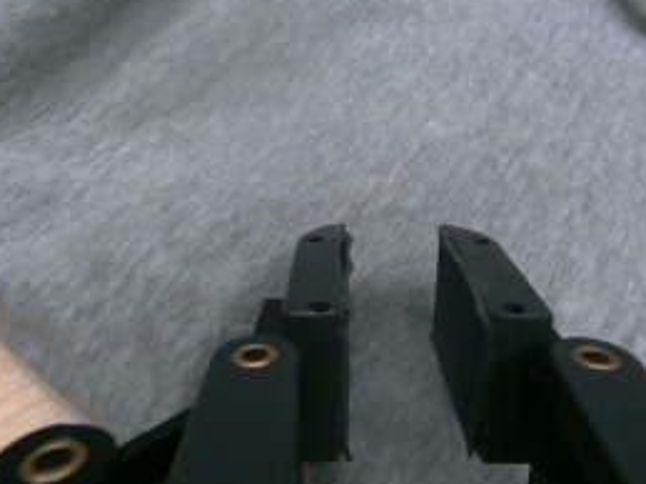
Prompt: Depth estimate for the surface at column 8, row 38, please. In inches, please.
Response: 4.3 in.

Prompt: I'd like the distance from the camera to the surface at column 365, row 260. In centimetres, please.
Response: 10.2 cm.

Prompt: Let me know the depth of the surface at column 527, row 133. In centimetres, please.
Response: 12.6 cm.

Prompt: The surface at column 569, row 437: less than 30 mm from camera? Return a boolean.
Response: False

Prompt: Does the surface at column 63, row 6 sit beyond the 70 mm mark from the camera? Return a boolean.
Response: True

